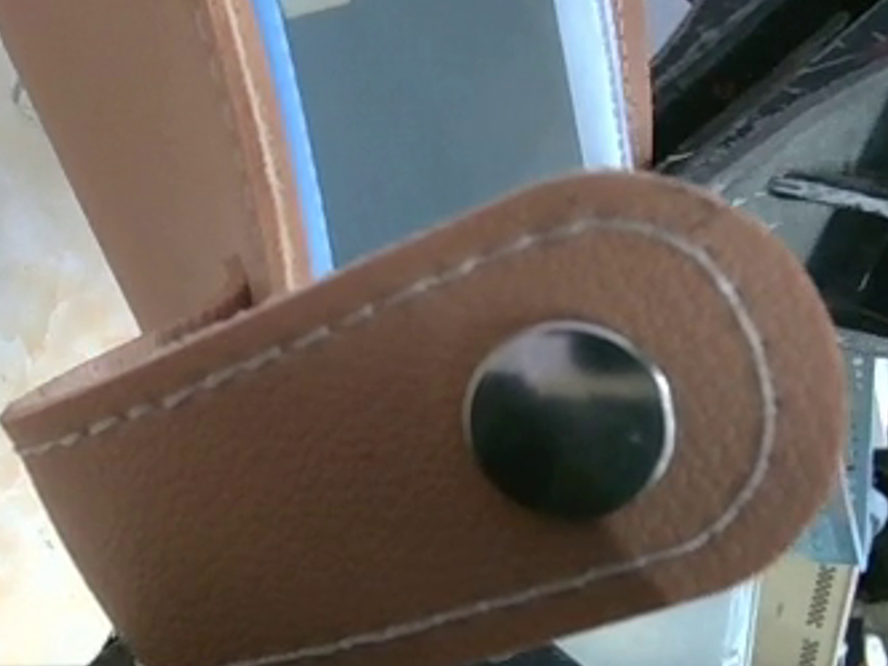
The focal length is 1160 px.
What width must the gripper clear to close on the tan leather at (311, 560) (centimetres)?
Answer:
2.4
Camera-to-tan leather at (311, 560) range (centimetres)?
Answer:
6.8
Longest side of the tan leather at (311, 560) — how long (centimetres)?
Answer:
4.5
